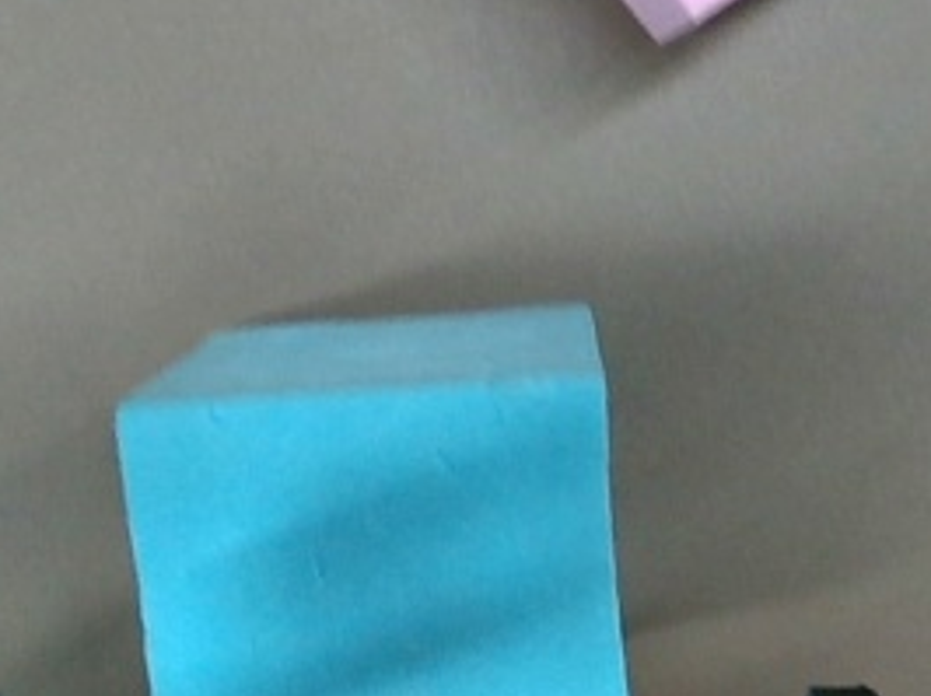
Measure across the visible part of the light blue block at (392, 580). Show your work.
Physical span ~ 5.9 cm
Edge pixels: (143, 601), (614, 562)
Span in pixels = sqrt((614 - 143)**2 + (601 - 562)**2) = 473 px
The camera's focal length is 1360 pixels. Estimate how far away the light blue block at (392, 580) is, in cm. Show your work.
Distance from the camera = focal length * physical span / span in pixels = 1360 * 5.9 / 473 = 17.0 cm
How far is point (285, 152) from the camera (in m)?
0.221
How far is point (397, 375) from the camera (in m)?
0.175
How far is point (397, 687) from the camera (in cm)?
16.8
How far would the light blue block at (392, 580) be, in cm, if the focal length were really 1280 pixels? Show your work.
Distance from the camera = focal length * physical span / span in pixels = 1280 * 5.9 / 473 = 16.0 cm
